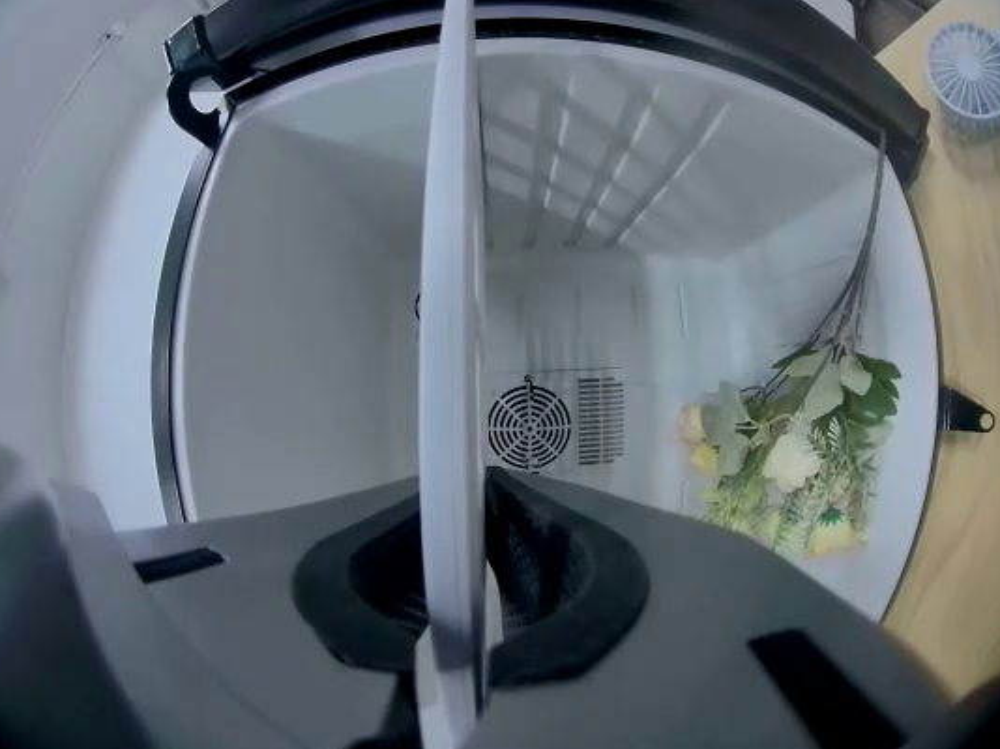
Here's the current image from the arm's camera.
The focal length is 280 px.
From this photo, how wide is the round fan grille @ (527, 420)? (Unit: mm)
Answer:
83 millimetres
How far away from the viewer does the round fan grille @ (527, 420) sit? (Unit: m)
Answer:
0.268 metres
